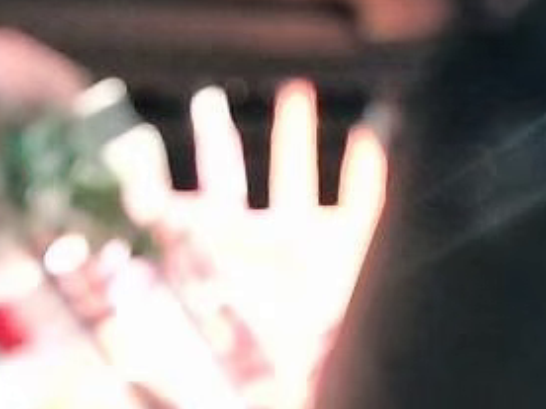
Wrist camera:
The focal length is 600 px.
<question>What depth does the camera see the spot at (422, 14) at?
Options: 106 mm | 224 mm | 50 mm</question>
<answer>50 mm</answer>
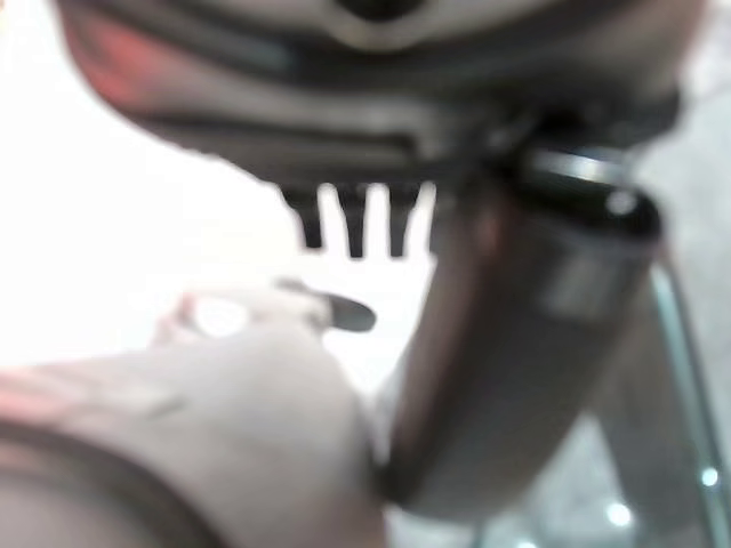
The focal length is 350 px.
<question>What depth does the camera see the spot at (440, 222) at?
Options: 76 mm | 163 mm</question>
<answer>76 mm</answer>
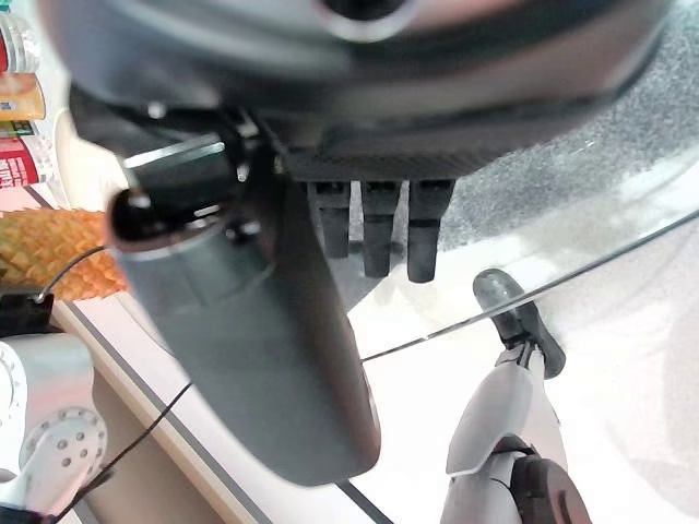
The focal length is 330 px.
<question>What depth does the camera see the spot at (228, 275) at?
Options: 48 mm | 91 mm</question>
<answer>48 mm</answer>
